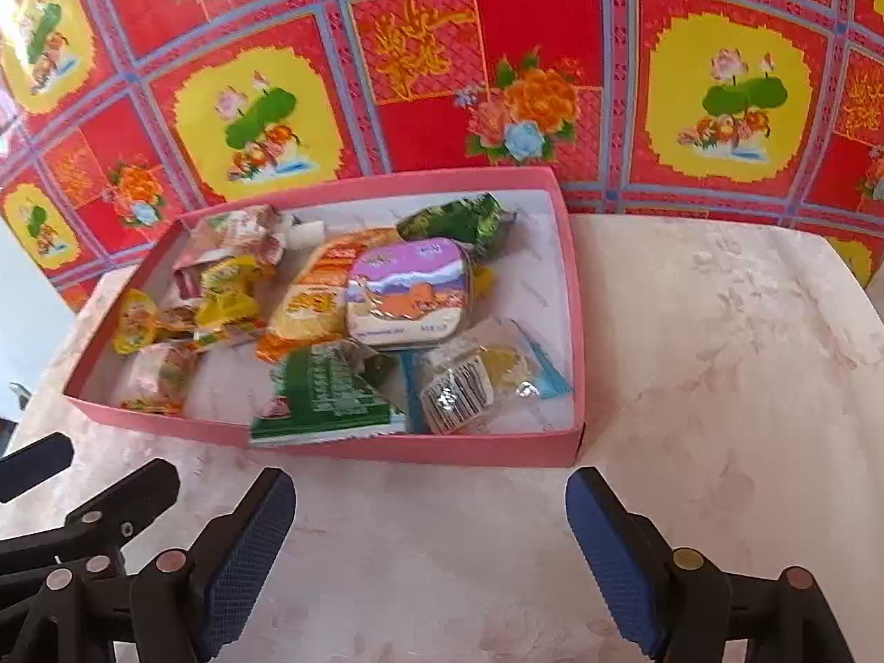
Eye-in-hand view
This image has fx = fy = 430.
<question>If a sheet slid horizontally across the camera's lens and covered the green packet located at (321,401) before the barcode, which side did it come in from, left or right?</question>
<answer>left</answer>
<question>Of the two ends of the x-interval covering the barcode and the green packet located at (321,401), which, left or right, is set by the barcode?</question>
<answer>right</answer>
